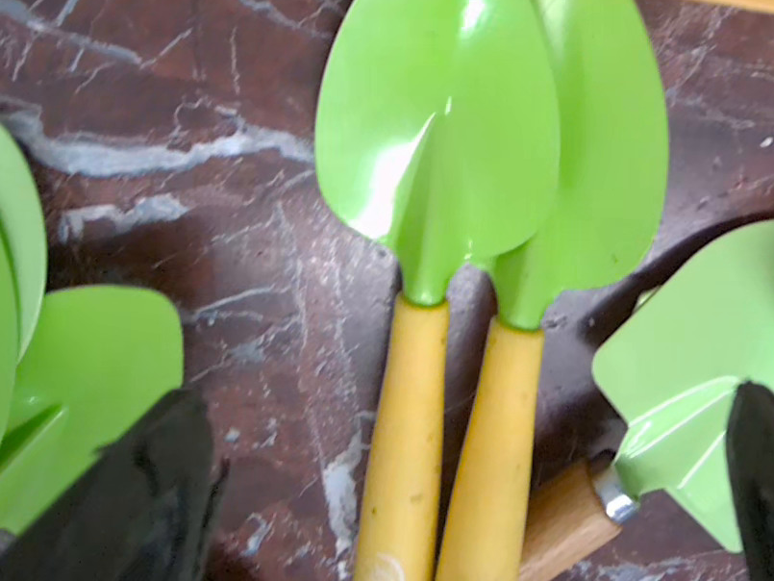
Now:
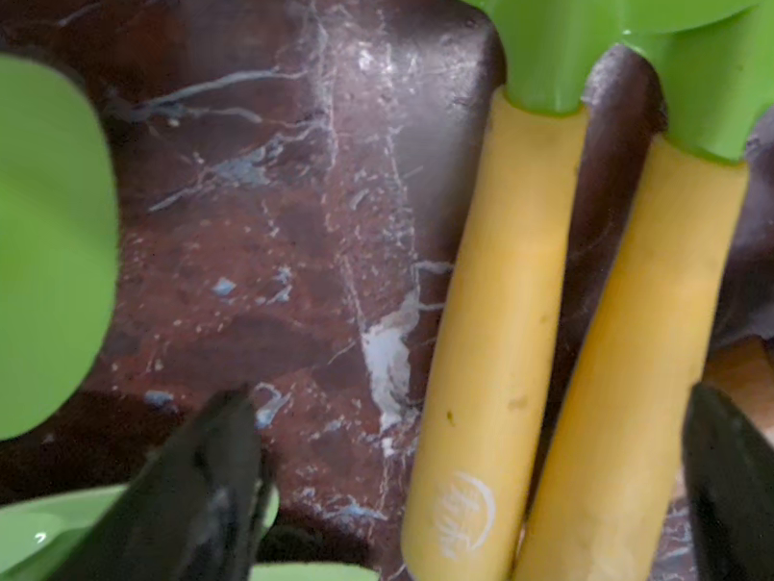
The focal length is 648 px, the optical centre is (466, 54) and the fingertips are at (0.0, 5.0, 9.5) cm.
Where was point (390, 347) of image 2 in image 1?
[342, 480]
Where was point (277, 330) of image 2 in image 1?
[265, 469]
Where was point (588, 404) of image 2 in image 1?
[461, 494]
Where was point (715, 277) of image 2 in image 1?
[529, 405]
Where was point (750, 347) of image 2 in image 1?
[576, 464]
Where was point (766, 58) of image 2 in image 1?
[544, 269]
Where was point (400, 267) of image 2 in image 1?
[347, 417]
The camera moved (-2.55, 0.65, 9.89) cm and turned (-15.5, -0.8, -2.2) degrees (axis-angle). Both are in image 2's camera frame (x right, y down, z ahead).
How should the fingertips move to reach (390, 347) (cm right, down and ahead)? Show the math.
Same point in image 1: (342, 480)
Lens distortion: small, but non-square pixels can throw off triangulation
Depth: about 15.0 cm
Right of the camera: about -1.8 cm
Down from the camera: about 6.4 cm
From the fingertips = (right, down, depth) - fingertips = (-1.8, 6.4, 15.0) - (0.0, 5.0, 9.5) = (-1.8, 1.4, 5.5) cm
Between the fingers? no
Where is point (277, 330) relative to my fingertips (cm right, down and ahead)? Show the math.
Same point in image 1: (265, 469)
Lens distortion: small, but non-square pixels can throw off triangulation
Depth: about 14.4 cm
Right of the camera: about -4.2 cm
Down from the camera: about 5.7 cm
From the fingertips = (right, down, depth) - fingertips = (-4.2, 5.7, 14.4) - (0.0, 5.0, 9.5) = (-4.2, 0.7, 4.9) cm
Between the fingers? no
